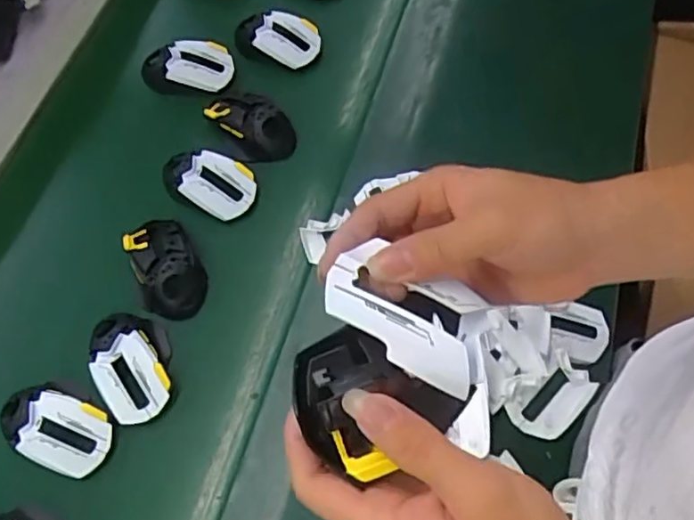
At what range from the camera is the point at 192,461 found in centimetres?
59.3

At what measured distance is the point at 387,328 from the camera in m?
0.284

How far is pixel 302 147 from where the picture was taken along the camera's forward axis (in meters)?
0.743

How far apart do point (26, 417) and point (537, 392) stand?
18.32 inches

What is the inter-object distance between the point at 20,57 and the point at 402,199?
73.6 cm

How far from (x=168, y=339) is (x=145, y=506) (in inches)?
6.11

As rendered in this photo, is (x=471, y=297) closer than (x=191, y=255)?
Yes

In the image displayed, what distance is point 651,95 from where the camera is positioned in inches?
31.07

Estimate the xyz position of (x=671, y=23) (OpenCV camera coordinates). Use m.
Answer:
(0.417, -0.305, 0.828)

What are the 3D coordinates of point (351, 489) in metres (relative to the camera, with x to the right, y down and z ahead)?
(0.002, 0.097, 0.272)

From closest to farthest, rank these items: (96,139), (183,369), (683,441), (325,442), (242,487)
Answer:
1. (325,442)
2. (683,441)
3. (242,487)
4. (183,369)
5. (96,139)

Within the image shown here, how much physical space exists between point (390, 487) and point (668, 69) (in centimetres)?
72.4

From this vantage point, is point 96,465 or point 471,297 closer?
point 471,297

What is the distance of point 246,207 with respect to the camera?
0.690m

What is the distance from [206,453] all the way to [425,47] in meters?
0.542

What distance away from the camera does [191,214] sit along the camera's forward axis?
2.254 feet

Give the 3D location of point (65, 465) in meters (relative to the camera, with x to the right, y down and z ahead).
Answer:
(-0.253, 0.184, 0.569)

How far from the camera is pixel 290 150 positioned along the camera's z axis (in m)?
0.735

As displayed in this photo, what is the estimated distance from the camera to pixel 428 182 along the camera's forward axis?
12.93 inches

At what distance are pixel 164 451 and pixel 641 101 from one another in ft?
2.210

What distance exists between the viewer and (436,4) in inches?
32.20

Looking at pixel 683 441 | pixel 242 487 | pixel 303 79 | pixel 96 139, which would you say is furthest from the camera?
pixel 96 139

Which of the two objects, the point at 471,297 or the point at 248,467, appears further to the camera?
the point at 248,467
